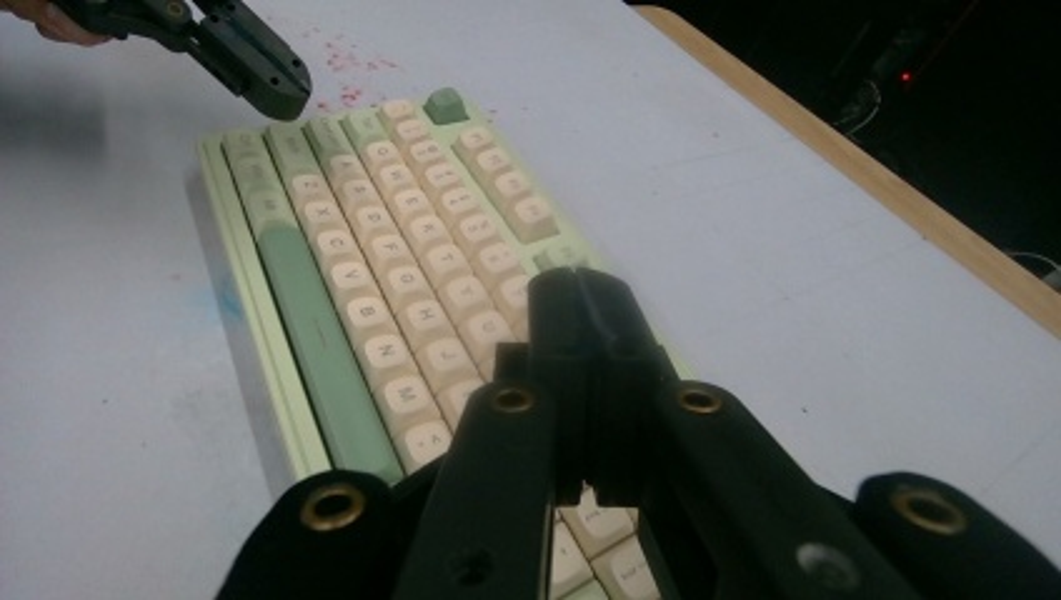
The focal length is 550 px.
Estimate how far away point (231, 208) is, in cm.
23.0
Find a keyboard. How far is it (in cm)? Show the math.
Location: (391, 221)
Endpoints: (246, 324), (576, 231)
Apparent span = √((576 - 246)² + (324 - 231)²) = 343 px
True span ≈ 13.9 cm
Depth = focal length · true span / apparent span = 550 · 13.9 / 343 = 22.3 cm
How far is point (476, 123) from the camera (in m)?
0.294
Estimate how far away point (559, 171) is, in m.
0.333
